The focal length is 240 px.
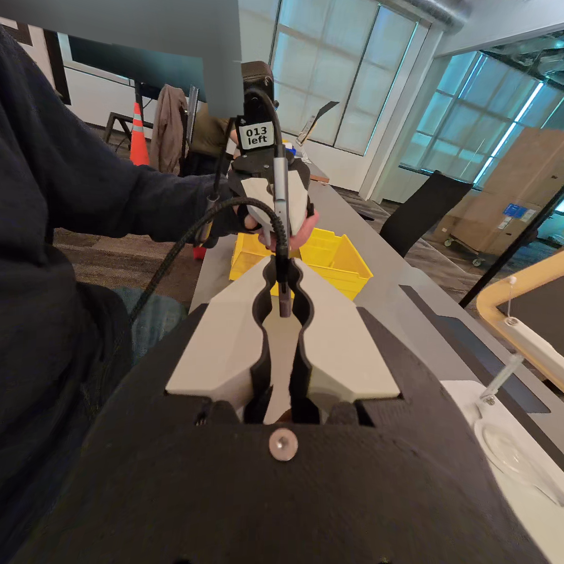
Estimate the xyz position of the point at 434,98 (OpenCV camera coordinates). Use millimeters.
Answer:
(2807, -3386, 4361)

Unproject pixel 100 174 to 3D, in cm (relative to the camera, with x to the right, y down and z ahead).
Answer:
(-26.1, -15.4, 33.9)

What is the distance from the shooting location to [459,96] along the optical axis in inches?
172.26

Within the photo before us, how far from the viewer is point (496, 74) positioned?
4.193m

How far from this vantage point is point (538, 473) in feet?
1.103

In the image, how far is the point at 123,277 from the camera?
1.451m

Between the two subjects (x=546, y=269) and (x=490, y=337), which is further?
(x=490, y=337)

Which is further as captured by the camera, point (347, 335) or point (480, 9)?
point (480, 9)

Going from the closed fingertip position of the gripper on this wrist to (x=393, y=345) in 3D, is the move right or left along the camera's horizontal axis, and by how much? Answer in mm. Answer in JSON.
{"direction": "right", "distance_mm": 36}

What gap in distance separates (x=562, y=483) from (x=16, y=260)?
2.463ft

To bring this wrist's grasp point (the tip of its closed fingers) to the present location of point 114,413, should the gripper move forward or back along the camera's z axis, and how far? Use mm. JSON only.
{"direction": "back", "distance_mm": 94}

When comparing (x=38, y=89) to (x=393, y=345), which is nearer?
(x=393, y=345)

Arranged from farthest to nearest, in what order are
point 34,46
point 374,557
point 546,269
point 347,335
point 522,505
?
point 34,46 → point 546,269 → point 522,505 → point 347,335 → point 374,557

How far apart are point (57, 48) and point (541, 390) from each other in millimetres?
1250

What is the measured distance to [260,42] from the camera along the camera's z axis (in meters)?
3.822

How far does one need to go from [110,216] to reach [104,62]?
3.712 m

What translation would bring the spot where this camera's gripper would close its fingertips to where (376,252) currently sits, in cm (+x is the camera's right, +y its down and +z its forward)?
(36.8, -10.0, 77.0)

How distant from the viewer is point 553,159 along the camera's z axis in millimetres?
2623

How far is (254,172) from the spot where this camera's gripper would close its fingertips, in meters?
0.155

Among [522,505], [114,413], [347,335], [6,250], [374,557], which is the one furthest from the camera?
[522,505]

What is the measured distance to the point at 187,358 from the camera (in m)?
0.072

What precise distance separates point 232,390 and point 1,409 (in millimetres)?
268

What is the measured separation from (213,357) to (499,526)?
70 mm

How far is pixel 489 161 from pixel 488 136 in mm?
464

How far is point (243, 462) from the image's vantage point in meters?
0.047

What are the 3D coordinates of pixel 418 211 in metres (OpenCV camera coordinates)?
(0.744, -0.383, 1.287)

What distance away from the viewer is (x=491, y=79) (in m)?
4.234
